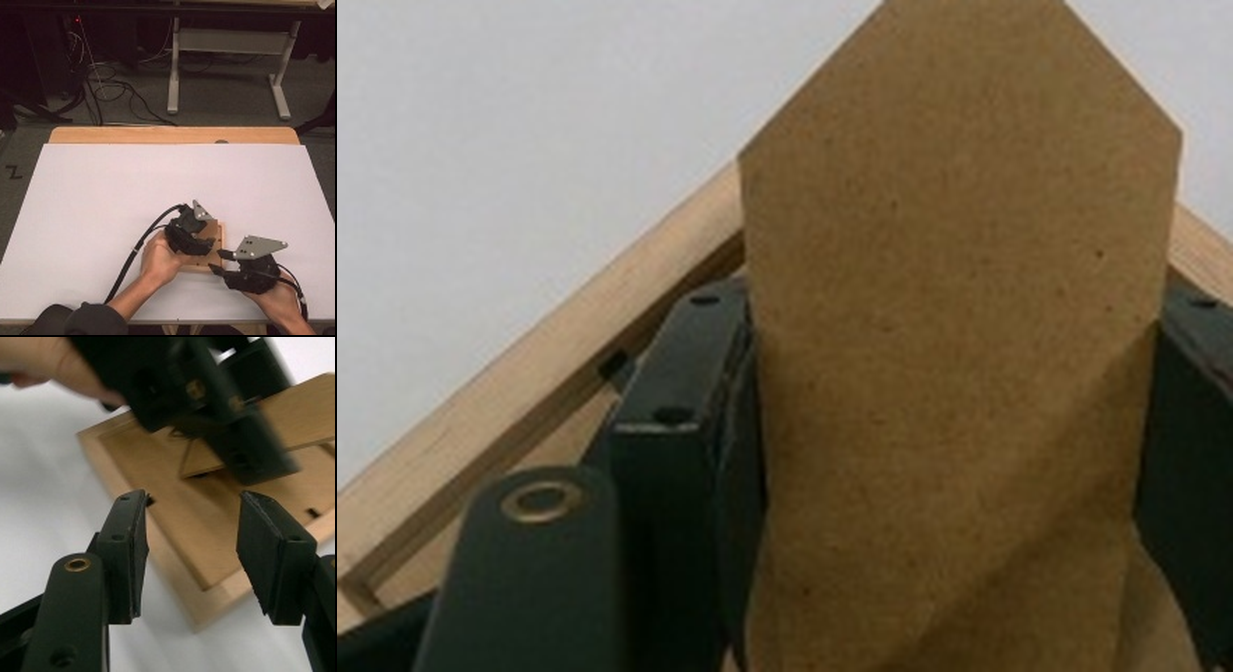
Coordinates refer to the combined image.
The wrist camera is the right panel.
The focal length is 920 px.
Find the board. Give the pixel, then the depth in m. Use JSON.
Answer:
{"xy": [961, 372], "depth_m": 0.083}

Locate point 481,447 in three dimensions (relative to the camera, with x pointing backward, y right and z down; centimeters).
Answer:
(-11.0, -3.5, 1.3)

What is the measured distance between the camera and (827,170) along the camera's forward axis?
79 millimetres

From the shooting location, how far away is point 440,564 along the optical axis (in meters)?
0.108

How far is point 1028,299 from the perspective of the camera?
8.0 centimetres

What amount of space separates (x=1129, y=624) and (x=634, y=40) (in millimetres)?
135

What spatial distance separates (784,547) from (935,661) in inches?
0.76

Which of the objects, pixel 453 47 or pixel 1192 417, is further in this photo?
pixel 453 47

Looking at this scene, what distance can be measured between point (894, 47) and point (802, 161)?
1.2 centimetres

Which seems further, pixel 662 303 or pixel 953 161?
pixel 662 303

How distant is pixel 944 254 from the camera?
0.262 feet

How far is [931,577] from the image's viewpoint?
9.0 cm

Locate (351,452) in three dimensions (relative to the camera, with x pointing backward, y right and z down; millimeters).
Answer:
(-151, -69, 18)

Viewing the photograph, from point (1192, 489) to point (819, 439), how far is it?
0.033 metres

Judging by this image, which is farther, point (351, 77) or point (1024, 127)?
point (351, 77)

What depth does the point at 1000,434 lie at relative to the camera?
8.4 centimetres

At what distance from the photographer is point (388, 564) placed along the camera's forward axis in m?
0.108

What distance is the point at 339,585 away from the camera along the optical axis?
0.339 feet
